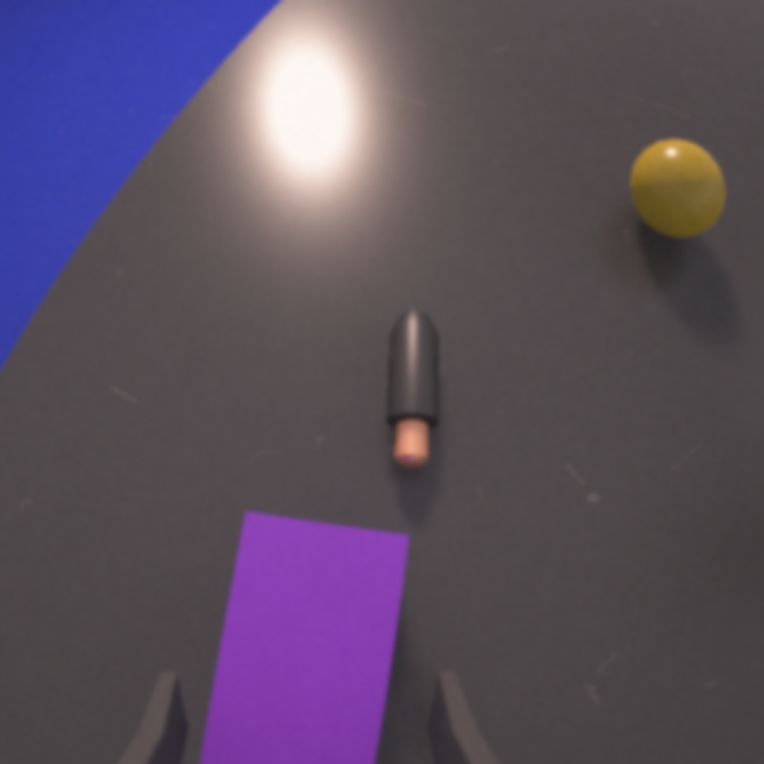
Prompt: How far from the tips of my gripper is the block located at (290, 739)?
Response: About 13 millimeters.

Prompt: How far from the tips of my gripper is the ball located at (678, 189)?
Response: About 226 millimeters.

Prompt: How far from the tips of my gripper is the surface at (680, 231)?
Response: About 226 millimeters.

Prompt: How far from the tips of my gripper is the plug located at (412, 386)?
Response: About 101 millimeters.

